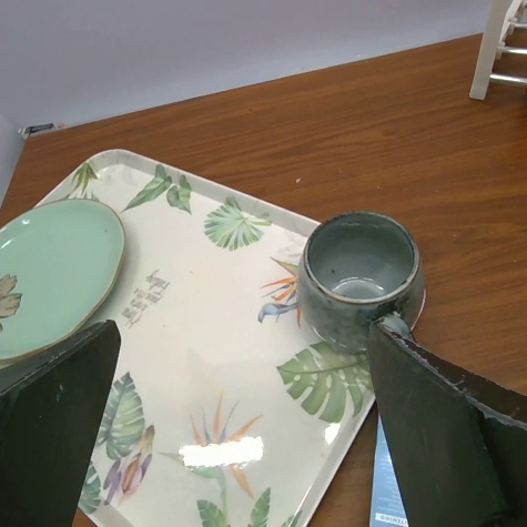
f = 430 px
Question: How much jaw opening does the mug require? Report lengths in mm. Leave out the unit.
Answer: 89

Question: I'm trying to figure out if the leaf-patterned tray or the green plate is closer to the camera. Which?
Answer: leaf-patterned tray

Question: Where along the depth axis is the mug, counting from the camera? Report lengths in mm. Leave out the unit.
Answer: 376

